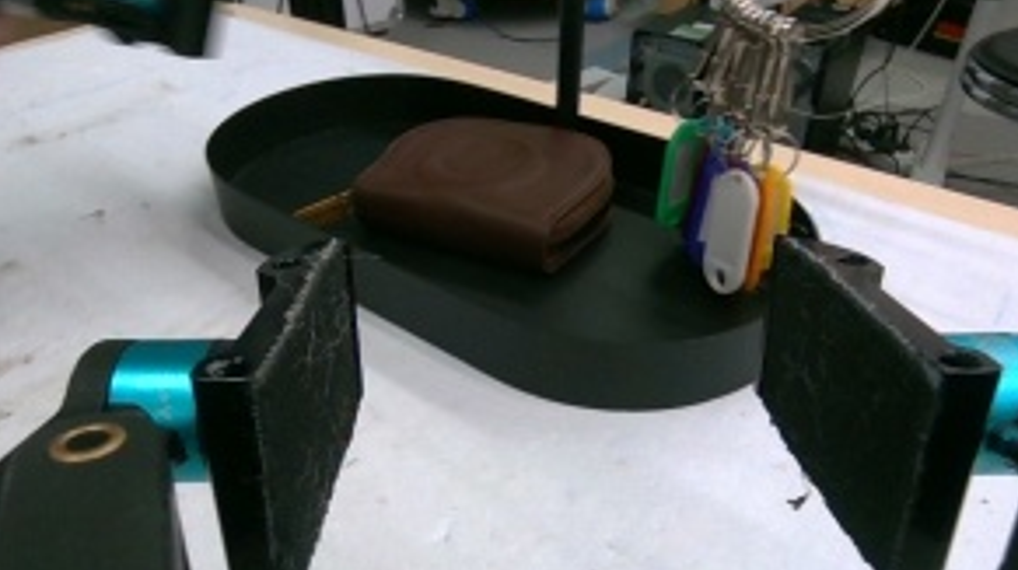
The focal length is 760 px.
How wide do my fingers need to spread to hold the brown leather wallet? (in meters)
0.108 metres
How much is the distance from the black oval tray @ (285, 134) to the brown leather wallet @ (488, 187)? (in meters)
0.158 metres
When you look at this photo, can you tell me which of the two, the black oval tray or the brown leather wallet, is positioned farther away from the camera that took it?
The black oval tray
